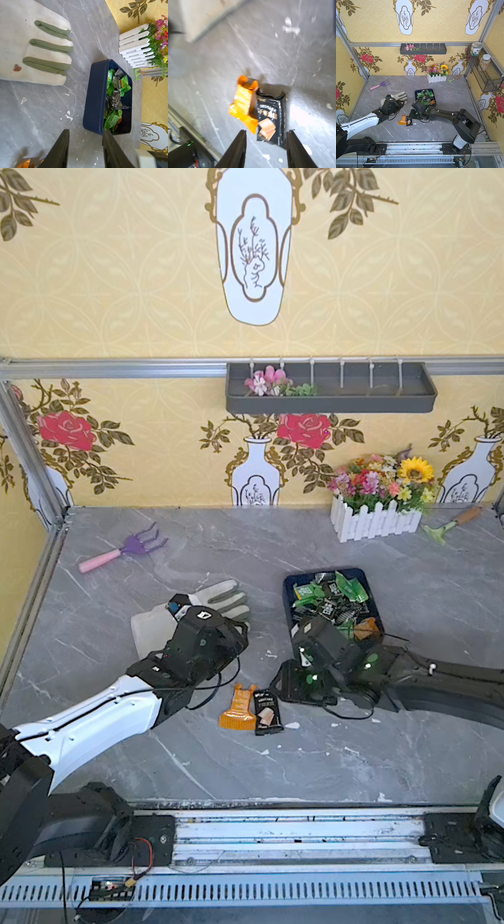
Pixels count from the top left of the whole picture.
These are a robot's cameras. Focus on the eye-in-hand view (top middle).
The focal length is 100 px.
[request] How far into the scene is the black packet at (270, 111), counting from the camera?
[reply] About 145 mm from the camera.
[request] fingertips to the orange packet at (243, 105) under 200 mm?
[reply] Yes.
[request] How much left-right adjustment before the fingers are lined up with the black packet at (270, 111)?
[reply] 10 mm right, approximately.
